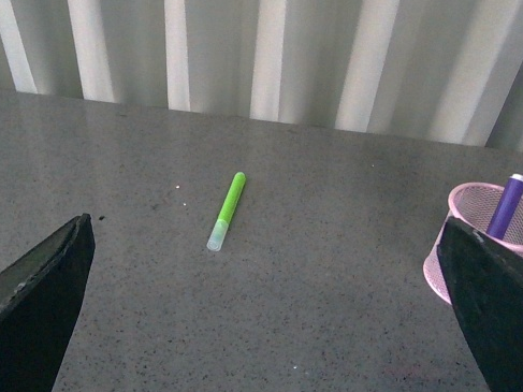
> Say how far the tool tip is from the green marker.
About 38.2 cm.
